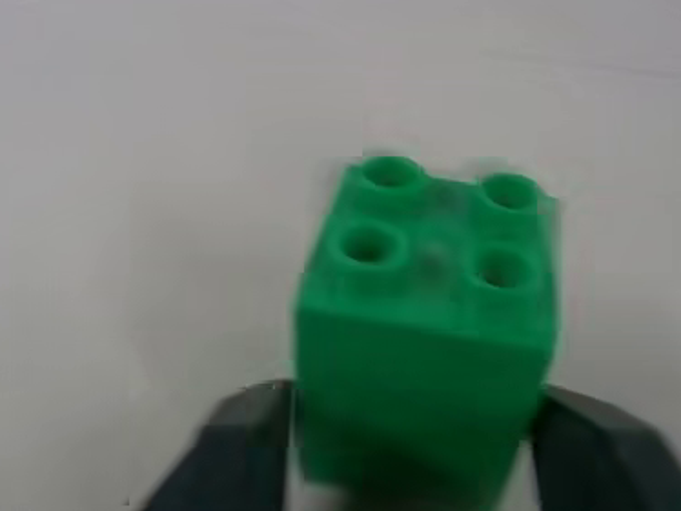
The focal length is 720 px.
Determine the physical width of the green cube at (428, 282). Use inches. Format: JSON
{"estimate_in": 1.2}

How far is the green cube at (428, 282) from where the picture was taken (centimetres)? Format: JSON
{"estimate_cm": 9.1}

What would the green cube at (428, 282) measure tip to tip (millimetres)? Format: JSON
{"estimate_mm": 46}

